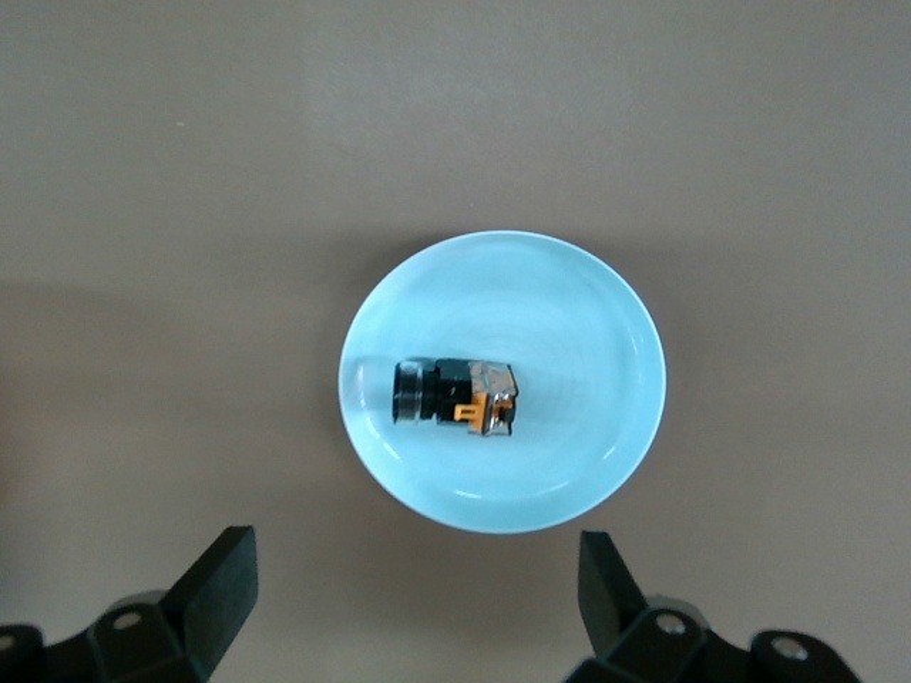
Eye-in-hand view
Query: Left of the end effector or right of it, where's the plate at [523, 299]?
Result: right
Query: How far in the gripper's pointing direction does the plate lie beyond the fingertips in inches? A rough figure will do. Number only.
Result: 6
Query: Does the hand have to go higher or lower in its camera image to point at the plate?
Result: up
